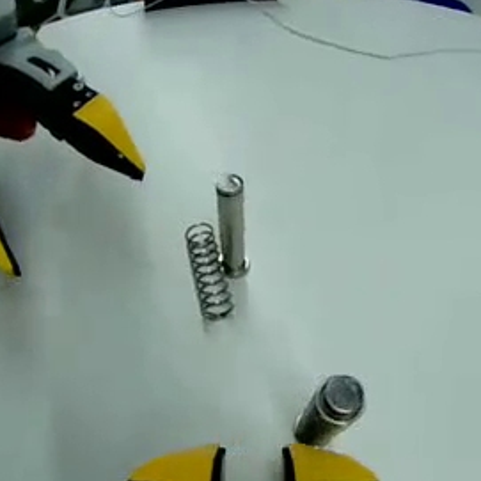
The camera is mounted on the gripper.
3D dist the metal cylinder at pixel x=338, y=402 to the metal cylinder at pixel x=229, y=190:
9.0 cm
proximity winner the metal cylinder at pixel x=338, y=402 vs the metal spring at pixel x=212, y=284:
the metal cylinder
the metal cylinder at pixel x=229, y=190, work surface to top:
5.9 cm
